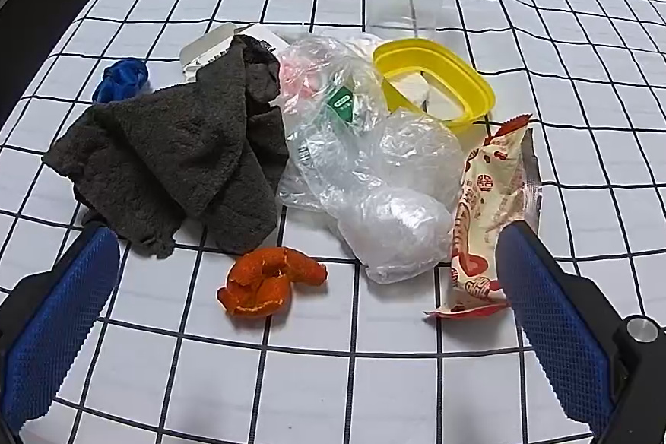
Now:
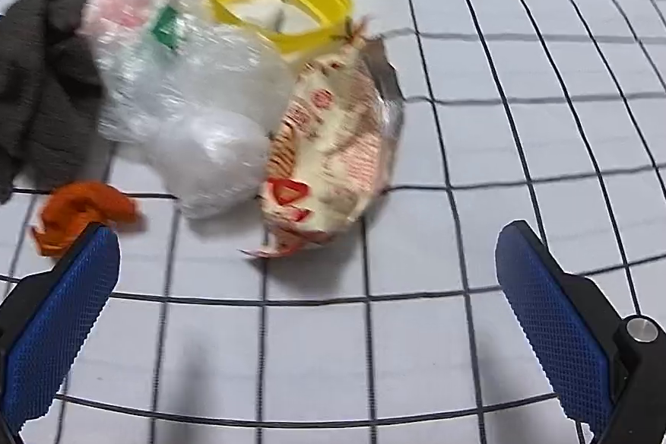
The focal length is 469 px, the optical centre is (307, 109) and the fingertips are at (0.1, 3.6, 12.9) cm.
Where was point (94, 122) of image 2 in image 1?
[276, 189]
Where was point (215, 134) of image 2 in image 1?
[415, 213]
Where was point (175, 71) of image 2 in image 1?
[366, 151]
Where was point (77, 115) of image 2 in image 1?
[267, 184]
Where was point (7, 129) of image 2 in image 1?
[198, 192]
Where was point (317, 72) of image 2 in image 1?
[480, 159]
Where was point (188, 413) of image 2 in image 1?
out of view
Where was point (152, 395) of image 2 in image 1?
[343, 439]
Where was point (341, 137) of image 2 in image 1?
[499, 216]
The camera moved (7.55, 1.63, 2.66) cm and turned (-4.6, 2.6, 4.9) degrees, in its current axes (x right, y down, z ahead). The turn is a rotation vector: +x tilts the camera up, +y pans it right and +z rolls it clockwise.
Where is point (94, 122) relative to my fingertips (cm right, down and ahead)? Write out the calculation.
Same point in image 1: (276, 189)
Lens distortion: too large to triangulate
Depth by eye ≈ 20.3 cm
Right of the camera ≈ -9.9 cm
Down from the camera ≈ 0.6 cm
Offset = (right, down, depth) - fingertips = (-9.9, 0.6, 20.3) - (0.1, 3.6, 12.9) = (-10.0, -3.0, 7.4) cm
Would closing now pinch that exact spot? no
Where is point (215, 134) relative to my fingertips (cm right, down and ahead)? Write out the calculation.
Same point in image 1: (415, 213)
Lens distortion: small
With the camera's turn undone = (415, 213) rotated by (4.6, -2.6, -4.9) degrees = (398, 165)
Shift in x = 398 - 215 = 183 px
Pixels from centre = 398 - 307 = 91 px
Depth = (focal length · move right - pixels from centre · move ahead) / shift = (469 · 7.55 - 91 · 2.66) / 183 = (3540.95 - 242.06) / 183 = 3298.89 / 183 = 18.0 cm
Right of the camera = (x - centre x) · depth / focal length = (215 - 307) · 18.0 / 469 = -3.5 cm
Down from the camera = (y - centre y) · depth / focal length = (134 - 109) · 18.0 / 469 = 1.0 cm
Offset = (right, down, depth) - fingertips = (-3.5, 1.0, 18.0) - (0.1, 3.6, 12.9) = (-3.6, -2.6, 5.1) cm
Would closing now pinch that exact spot? no
